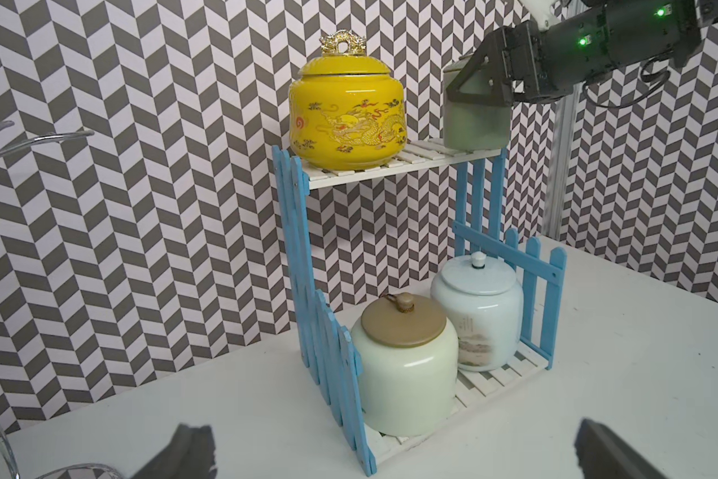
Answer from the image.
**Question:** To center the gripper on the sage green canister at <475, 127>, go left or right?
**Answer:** right

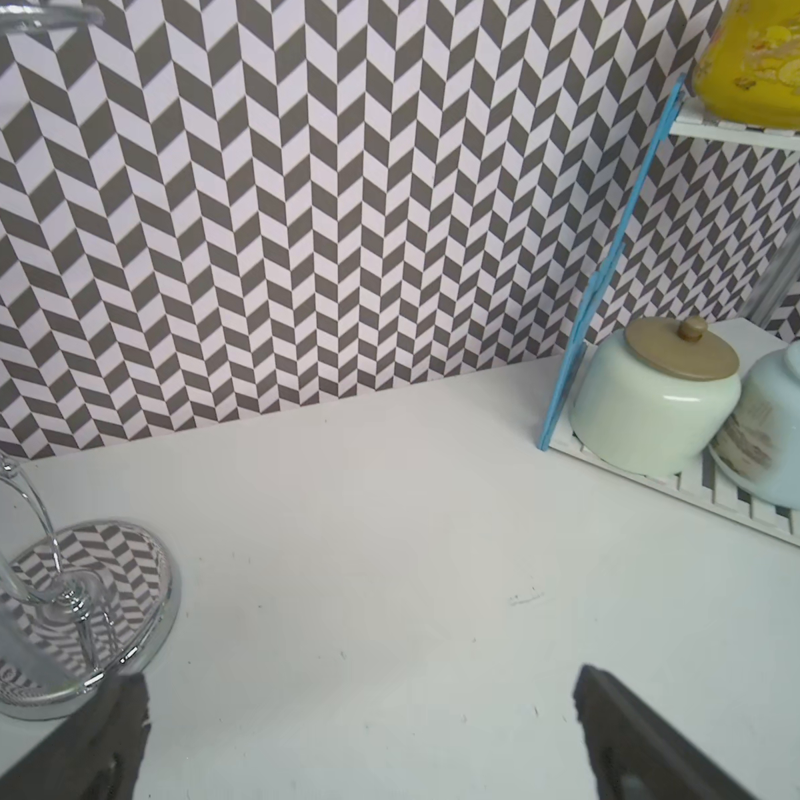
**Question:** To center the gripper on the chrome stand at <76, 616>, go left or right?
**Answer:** left

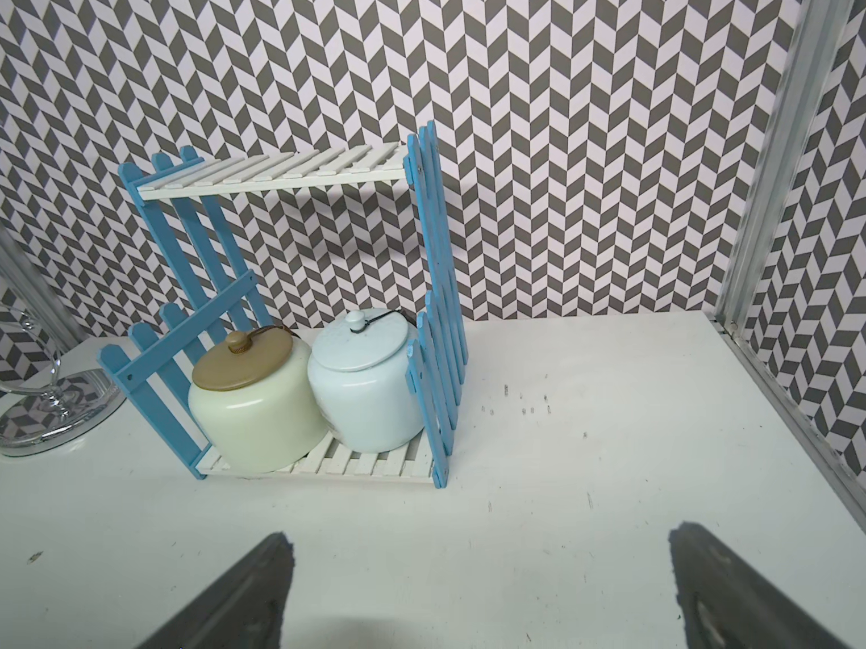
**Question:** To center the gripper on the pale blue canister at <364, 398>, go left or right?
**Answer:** left

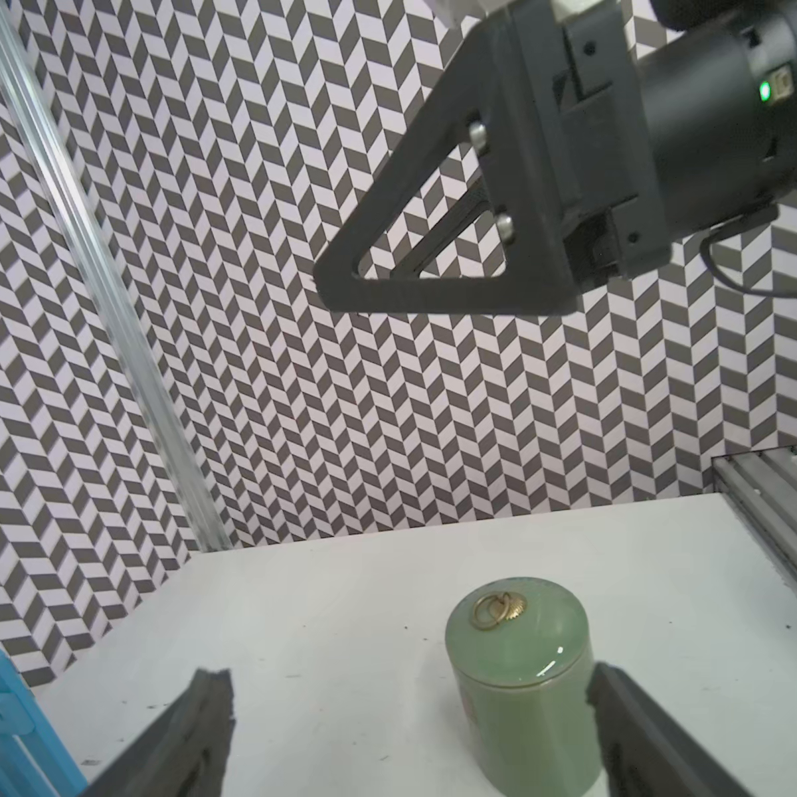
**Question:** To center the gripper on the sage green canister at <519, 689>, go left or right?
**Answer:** right

